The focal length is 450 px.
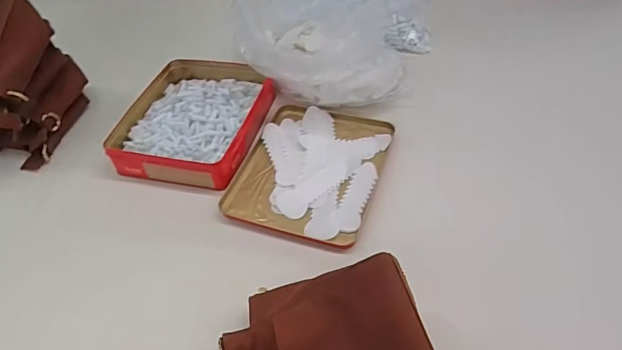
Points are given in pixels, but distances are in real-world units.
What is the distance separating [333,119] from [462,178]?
22.7 centimetres

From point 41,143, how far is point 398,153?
564 mm

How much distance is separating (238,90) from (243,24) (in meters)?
0.11

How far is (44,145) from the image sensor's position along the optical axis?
2.377ft

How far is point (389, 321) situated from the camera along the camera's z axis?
40.1 cm

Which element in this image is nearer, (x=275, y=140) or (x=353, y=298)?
(x=353, y=298)

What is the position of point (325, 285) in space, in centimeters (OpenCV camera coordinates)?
(1.5, 11.2, 45.7)

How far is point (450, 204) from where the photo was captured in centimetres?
64.4

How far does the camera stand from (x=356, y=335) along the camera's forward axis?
0.41 meters

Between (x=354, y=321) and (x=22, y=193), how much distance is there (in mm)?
645

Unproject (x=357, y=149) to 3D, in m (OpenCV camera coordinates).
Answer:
(0.072, -0.040, 0.696)

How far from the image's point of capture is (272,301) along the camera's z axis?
0.48 meters

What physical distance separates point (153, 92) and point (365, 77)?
365 millimetres

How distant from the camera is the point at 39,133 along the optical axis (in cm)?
71.2

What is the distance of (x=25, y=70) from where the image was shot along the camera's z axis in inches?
27.56

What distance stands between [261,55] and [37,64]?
1.164ft

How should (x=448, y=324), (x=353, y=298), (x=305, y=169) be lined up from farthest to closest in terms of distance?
(x=305, y=169) → (x=448, y=324) → (x=353, y=298)

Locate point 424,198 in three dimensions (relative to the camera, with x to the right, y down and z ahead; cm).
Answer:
(16.3, 3.4, 64.7)

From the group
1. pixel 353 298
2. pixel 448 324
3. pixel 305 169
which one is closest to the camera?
pixel 353 298

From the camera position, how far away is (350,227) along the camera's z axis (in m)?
0.60

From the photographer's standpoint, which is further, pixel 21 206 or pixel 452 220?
pixel 21 206

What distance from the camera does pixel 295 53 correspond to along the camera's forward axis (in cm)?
67.1
